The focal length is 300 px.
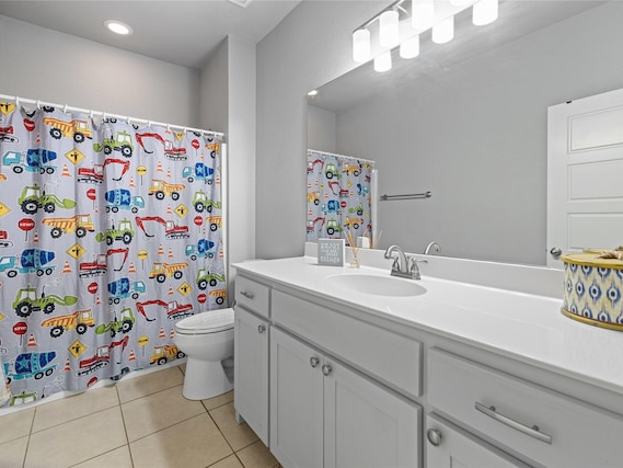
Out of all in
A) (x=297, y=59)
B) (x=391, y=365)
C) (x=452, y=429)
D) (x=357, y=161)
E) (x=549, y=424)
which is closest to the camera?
(x=549, y=424)

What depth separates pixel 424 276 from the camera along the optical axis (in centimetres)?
129

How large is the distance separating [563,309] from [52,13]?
131 inches

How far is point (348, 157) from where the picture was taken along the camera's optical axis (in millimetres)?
1695

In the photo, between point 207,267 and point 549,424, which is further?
point 207,267

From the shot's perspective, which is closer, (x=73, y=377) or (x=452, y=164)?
(x=452, y=164)

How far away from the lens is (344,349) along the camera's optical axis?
961 mm

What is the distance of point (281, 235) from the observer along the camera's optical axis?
7.34 ft

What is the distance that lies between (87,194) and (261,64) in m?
1.58

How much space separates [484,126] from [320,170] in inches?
38.3

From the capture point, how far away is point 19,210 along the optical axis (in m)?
1.77

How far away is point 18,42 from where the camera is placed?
2.24 m

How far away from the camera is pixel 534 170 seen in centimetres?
99

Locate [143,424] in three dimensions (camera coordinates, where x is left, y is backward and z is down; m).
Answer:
(0.90, -1.66, 1.03)

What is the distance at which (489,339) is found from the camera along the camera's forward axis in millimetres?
619

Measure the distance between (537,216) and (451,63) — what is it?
71 cm

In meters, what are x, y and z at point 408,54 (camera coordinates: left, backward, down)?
(-0.45, -1.37, -0.82)

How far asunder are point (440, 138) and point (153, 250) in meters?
1.98

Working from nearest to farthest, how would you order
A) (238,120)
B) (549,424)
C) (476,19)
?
(549,424) → (476,19) → (238,120)

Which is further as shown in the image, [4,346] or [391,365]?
[4,346]

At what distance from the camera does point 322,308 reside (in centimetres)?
105

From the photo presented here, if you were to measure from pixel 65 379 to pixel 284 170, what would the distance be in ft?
6.29

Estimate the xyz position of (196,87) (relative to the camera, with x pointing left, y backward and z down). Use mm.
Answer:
(1115, -2985, -1428)
